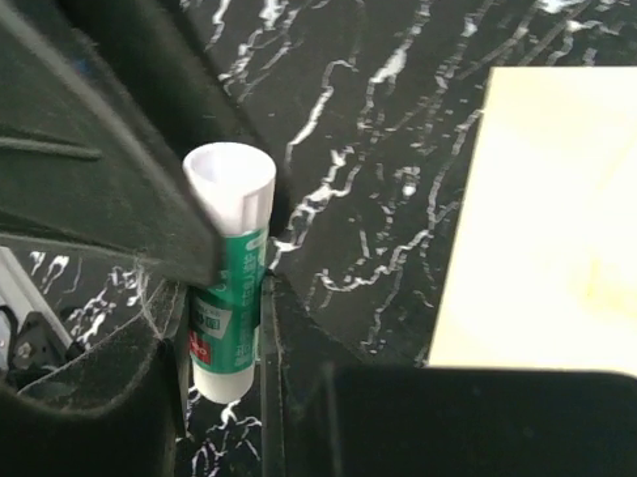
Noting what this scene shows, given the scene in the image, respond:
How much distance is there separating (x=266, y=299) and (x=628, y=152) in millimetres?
252

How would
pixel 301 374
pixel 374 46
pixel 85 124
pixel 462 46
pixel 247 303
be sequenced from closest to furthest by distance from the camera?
pixel 301 374
pixel 85 124
pixel 247 303
pixel 462 46
pixel 374 46

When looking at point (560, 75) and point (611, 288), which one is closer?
point (611, 288)

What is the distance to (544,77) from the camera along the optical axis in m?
0.33

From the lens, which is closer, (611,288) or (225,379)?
(225,379)

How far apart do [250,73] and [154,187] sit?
1.163 ft

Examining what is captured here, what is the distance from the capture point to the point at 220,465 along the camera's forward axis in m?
0.41

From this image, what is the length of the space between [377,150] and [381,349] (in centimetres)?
12.7

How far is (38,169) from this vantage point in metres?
0.12

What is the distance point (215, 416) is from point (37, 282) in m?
0.28

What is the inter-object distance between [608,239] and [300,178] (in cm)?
19.5

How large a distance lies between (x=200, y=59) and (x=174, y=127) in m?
0.02

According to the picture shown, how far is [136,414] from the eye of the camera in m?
0.06

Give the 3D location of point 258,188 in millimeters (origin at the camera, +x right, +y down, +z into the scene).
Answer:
(-13, -10, 115)

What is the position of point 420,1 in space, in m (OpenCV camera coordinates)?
(0.065, -0.154, 0.371)

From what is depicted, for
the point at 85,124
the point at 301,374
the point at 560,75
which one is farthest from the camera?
the point at 560,75

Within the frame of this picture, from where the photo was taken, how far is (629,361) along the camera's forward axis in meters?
0.29

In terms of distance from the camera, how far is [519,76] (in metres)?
0.33

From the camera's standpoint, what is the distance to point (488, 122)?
0.34 meters

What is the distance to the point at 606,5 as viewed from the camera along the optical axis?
1.028 ft

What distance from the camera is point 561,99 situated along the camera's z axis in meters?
0.32

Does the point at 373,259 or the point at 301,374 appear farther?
the point at 373,259

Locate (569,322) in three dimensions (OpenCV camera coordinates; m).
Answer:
(0.126, 0.042, 0.304)
